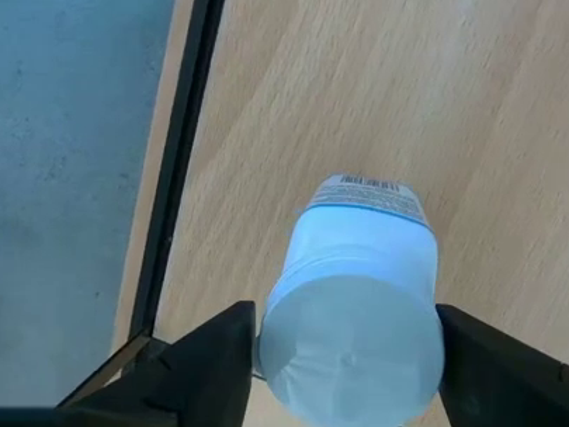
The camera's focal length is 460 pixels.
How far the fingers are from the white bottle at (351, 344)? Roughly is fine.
2 cm.
